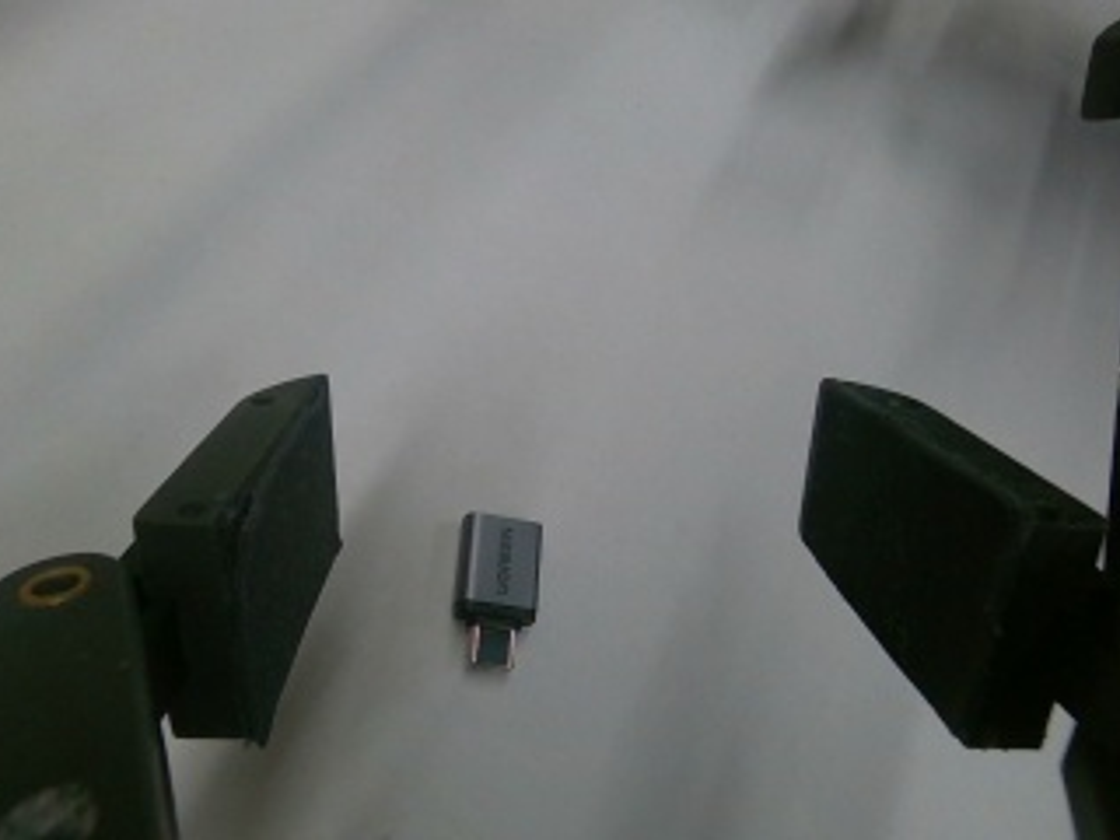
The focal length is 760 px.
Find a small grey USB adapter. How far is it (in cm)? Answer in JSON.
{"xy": [495, 603], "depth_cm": 13.1}
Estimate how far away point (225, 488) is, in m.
0.071
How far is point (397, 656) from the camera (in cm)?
13.1
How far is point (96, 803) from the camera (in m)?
0.044
